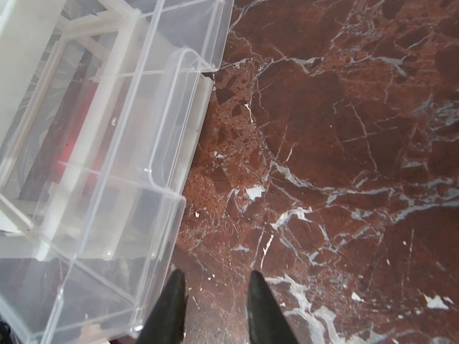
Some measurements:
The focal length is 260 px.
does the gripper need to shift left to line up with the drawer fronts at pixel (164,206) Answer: Yes
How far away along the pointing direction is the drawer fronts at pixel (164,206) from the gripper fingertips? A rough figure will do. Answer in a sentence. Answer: Only counting the approach direction, the drawer fronts at pixel (164,206) is forward of the fingertip plane by 5 cm.
